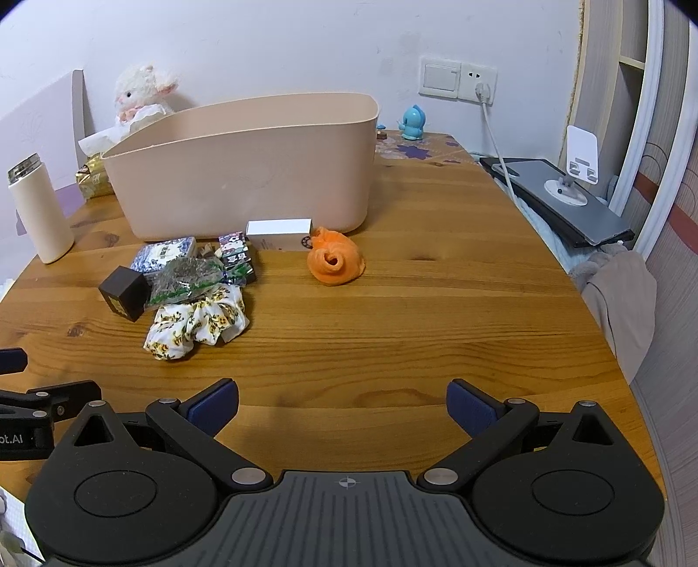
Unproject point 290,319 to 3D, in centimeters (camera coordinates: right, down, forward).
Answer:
(-4.2, 1.0, 24.5)

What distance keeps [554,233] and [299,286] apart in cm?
46.3

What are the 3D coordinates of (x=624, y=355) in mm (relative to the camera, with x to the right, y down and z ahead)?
(427, 75, 362)

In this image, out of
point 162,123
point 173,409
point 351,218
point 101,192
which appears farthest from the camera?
point 101,192

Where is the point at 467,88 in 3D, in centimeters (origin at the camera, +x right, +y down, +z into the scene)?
(25.9, -46.3, 54.8)

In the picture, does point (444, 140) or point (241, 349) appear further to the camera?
point (444, 140)

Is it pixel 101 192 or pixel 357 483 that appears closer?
pixel 357 483

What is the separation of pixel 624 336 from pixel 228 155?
57.1 centimetres

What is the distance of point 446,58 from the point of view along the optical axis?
0.507 m

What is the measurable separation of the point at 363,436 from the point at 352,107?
386 mm

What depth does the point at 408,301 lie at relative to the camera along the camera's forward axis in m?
0.258

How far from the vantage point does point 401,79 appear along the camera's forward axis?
54.8cm

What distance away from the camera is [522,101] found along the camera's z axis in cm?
55.5

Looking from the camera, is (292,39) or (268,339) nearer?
(268,339)

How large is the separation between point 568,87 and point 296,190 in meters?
0.747

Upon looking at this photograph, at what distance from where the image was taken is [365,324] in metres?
0.241

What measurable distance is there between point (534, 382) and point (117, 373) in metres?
0.310

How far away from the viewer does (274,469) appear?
164 millimetres

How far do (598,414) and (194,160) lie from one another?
31.1 centimetres

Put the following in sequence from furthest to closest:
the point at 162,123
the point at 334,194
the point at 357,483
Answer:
the point at 162,123 → the point at 334,194 → the point at 357,483

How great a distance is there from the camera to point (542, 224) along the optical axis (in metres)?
0.481

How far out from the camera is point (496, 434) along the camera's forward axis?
2.83 inches

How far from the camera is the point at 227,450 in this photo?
66 millimetres
